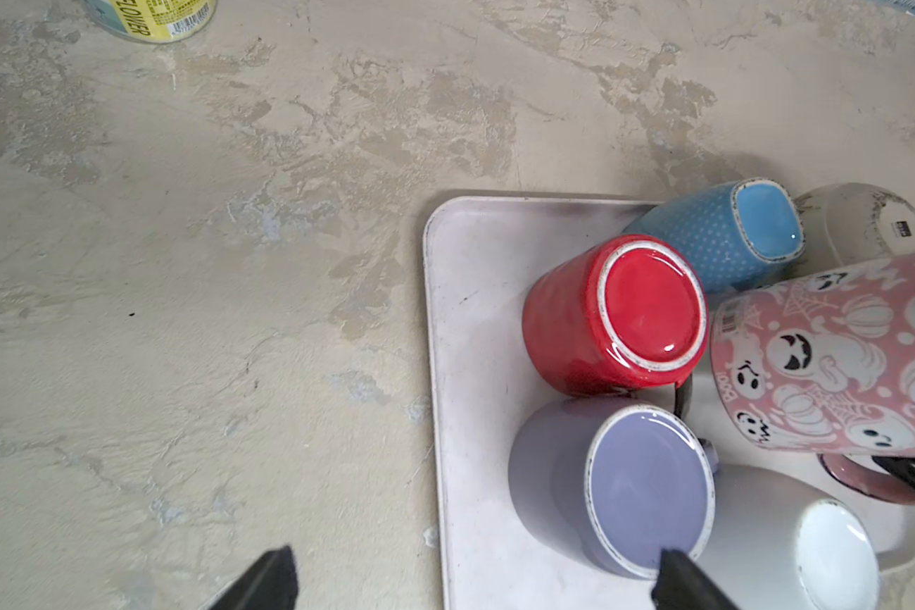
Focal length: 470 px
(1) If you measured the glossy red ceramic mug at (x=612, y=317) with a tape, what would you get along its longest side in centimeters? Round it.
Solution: It measures roughly 11 cm.
